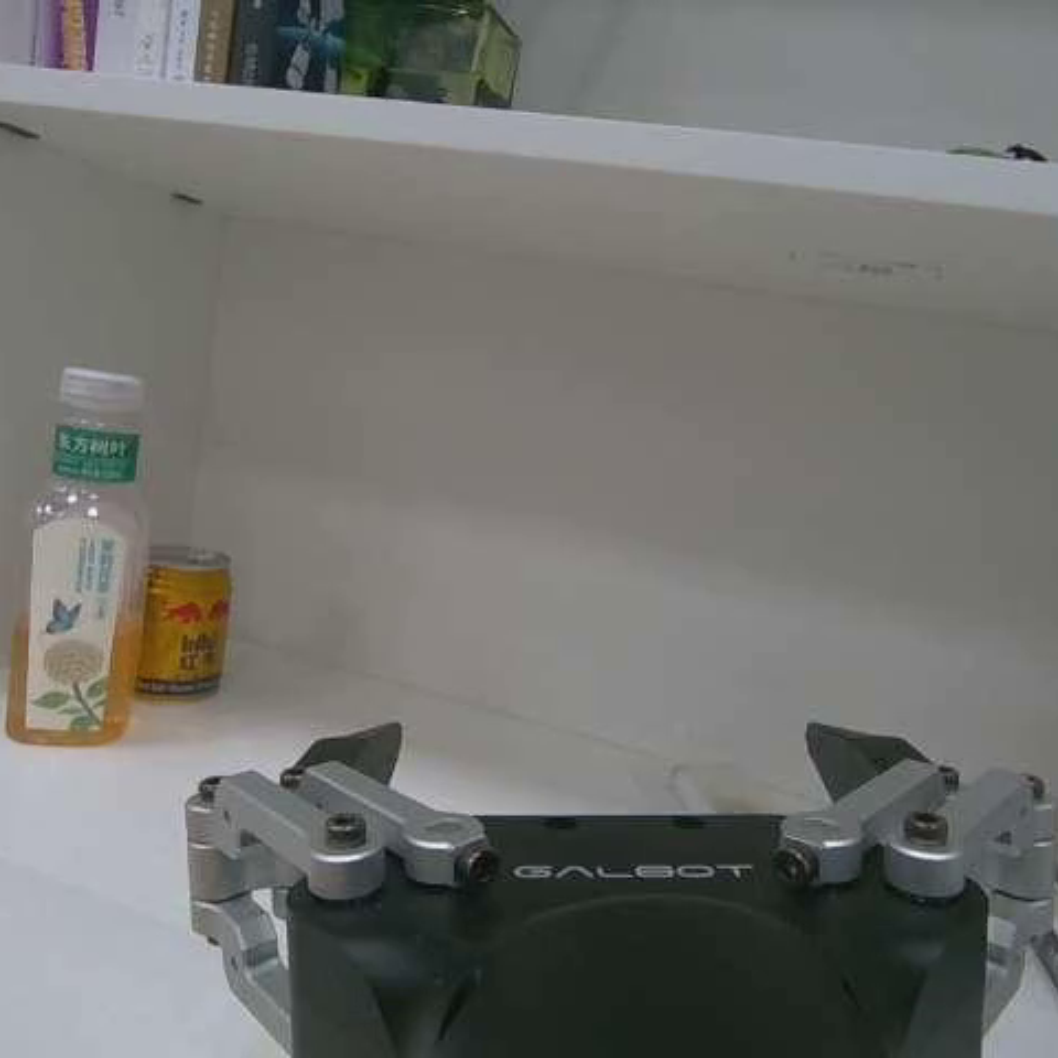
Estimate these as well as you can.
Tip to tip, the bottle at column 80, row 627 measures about 0.201 meters.
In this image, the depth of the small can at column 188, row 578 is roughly 0.537 meters.
